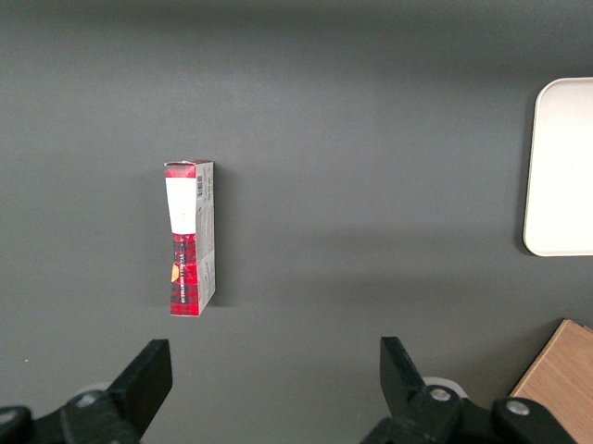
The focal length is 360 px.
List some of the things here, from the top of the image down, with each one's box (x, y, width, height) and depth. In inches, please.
1. white plastic tray: [524, 78, 69, 178]; 21.5 in
2. red and white box: [165, 160, 50, 156]; 17.3 in
3. brown wooden block: [511, 319, 82, 125]; 21.5 in

